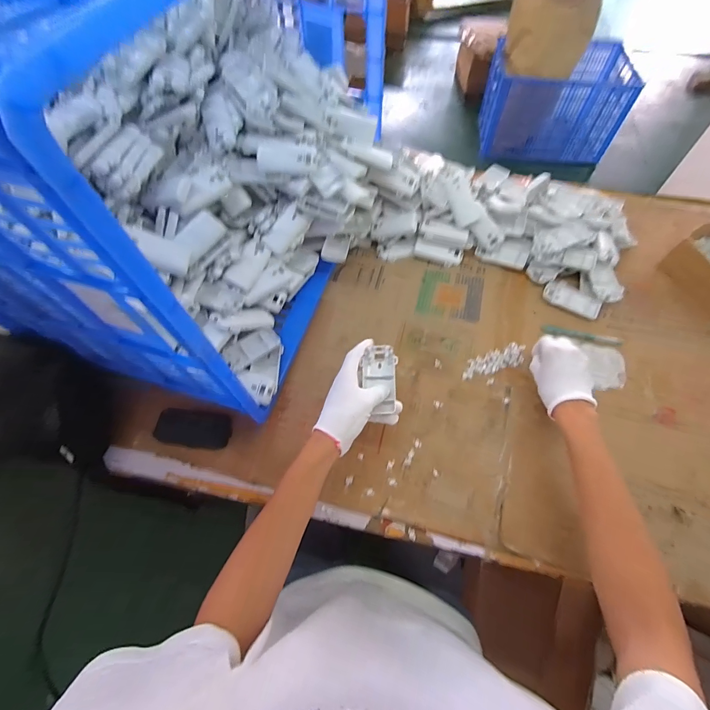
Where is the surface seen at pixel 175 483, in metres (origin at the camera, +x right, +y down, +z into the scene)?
(-0.257, 0.184, 0.541)

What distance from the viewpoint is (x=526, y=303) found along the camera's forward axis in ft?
2.11

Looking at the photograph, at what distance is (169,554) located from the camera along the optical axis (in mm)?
1002

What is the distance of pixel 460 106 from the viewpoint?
1.96m

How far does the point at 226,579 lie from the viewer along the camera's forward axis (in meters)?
0.41

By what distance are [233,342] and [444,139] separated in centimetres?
179.9

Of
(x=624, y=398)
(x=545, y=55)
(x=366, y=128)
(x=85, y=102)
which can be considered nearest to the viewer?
(x=85, y=102)

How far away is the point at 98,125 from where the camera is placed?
1.528 ft

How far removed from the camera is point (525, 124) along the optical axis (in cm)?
165.0

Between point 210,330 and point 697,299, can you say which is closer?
point 210,330

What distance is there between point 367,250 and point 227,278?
283 millimetres

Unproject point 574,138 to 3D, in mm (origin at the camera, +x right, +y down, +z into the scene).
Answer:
(1022, -1005, 1648)

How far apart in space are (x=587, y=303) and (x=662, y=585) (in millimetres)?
430

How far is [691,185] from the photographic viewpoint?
1126mm

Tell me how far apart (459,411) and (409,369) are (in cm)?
10.2

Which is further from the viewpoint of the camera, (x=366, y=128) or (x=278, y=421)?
(x=366, y=128)

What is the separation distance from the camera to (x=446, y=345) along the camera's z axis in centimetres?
61.3

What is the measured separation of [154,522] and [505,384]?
0.95 metres

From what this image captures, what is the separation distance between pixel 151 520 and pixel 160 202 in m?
0.83

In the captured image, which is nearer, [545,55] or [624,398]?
[624,398]

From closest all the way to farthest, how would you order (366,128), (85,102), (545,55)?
(85,102)
(366,128)
(545,55)

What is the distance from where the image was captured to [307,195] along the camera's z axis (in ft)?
1.95

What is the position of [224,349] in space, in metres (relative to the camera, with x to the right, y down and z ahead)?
(-0.199, -0.009, 0.568)
